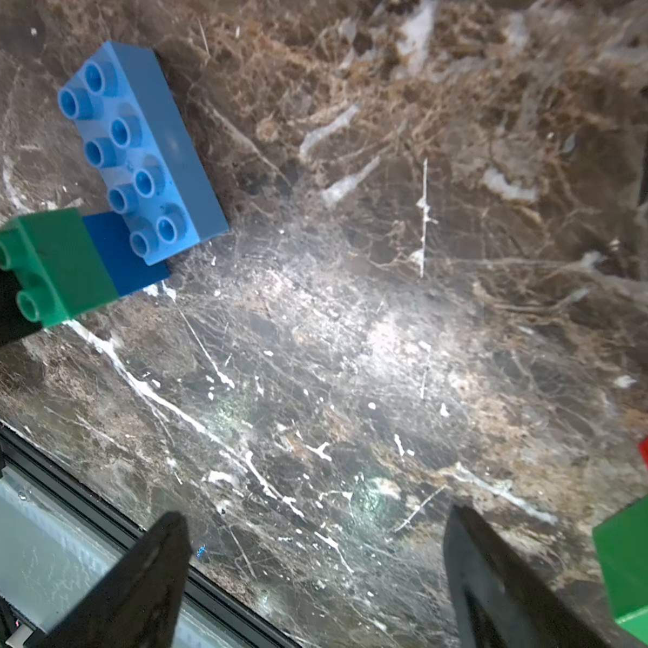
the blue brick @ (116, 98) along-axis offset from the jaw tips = 8.0 centimetres
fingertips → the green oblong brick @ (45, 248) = 11.4 centimetres
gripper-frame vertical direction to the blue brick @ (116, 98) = up
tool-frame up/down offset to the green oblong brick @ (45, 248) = 5.7 centimetres up
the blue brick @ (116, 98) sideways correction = 7.1 centimetres to the left
